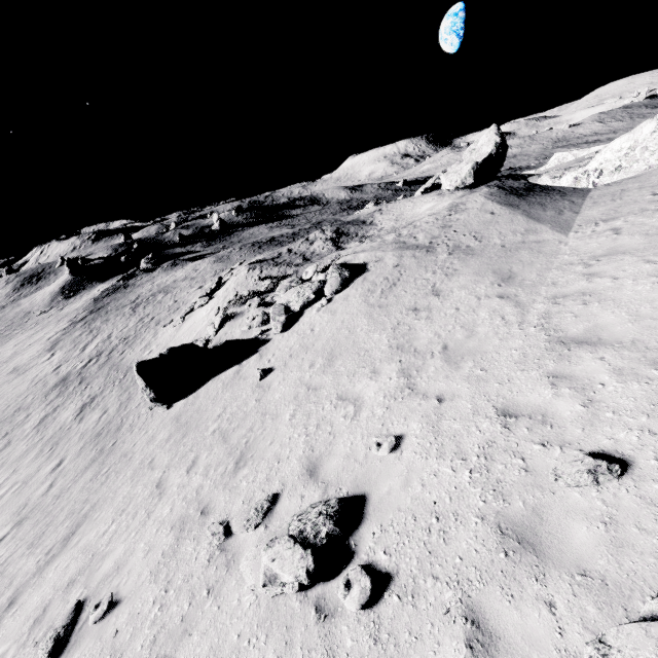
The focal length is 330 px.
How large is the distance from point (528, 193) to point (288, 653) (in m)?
18.2

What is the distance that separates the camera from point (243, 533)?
256 inches

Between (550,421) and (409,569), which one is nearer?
(409,569)

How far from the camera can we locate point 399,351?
9320mm

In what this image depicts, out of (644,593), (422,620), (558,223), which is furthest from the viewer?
(558,223)

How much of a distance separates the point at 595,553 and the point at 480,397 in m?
3.13

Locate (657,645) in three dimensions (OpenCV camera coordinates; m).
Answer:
(2.63, 2.53, 2.63)

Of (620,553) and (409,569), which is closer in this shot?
(620,553)

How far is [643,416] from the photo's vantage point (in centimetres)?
448

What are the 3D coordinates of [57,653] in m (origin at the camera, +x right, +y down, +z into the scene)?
(-5.11, 6.10, 6.19)

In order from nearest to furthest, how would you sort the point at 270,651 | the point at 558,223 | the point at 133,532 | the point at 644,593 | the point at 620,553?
the point at 644,593
the point at 620,553
the point at 270,651
the point at 133,532
the point at 558,223

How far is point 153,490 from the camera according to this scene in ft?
31.2

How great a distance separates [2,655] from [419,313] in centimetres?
1290

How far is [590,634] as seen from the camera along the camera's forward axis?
3.04 m

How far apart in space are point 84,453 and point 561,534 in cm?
1769

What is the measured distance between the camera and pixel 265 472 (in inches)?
309

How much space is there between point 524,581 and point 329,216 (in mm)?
80752

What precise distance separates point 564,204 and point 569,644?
15253 mm

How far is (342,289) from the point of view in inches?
584

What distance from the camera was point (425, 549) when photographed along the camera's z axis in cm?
450

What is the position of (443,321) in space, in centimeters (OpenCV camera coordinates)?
(335, -23, 962)

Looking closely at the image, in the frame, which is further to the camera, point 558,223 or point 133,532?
point 558,223

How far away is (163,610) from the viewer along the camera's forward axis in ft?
19.2
